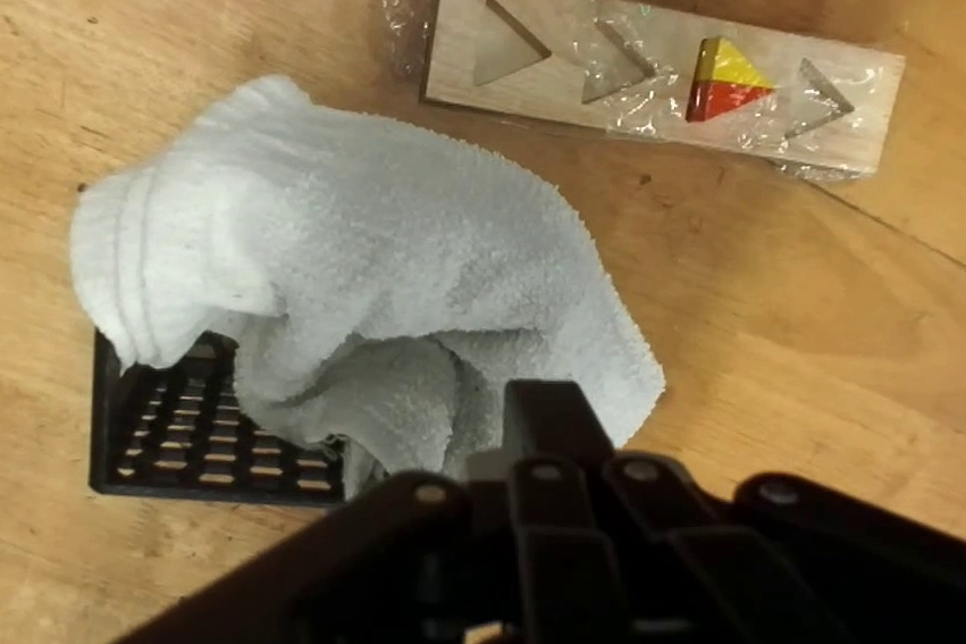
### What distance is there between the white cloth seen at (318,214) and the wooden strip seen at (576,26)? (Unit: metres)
Roughly 0.202 m.

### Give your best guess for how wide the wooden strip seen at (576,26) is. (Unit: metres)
Roughly 0.053 m.

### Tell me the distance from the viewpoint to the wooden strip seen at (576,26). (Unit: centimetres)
Roughly 35.1 cm.

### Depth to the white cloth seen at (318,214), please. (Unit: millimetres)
Roughly 202 mm.

